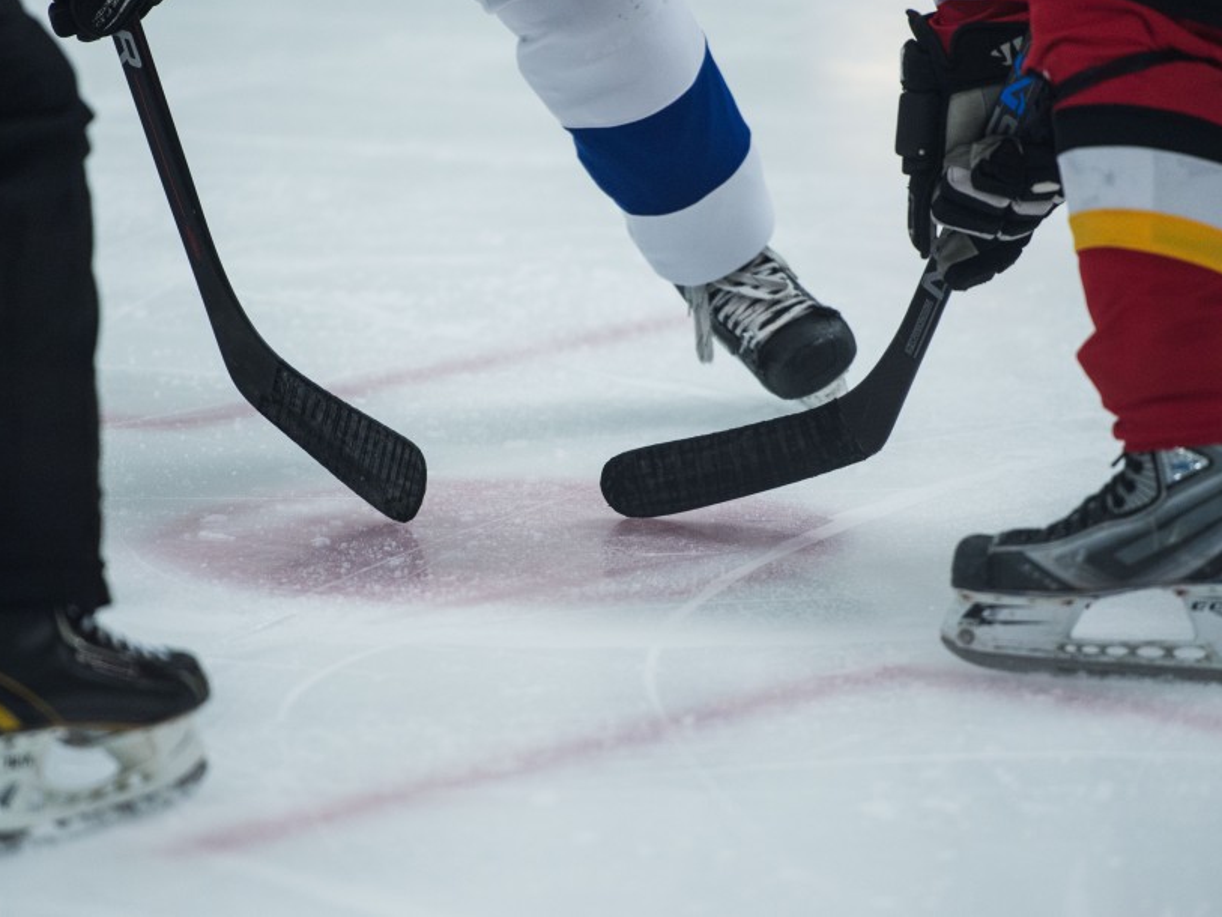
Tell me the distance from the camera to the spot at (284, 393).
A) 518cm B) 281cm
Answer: B) 281cm
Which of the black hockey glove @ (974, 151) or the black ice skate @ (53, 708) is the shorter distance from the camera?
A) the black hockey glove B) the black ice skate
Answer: B) the black ice skate
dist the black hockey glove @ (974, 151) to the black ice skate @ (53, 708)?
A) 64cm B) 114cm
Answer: B) 114cm
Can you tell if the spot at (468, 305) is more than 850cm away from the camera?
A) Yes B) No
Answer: B) No
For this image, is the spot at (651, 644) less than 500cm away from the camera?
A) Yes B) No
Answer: A) Yes
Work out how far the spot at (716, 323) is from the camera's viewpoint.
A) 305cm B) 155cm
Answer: A) 305cm
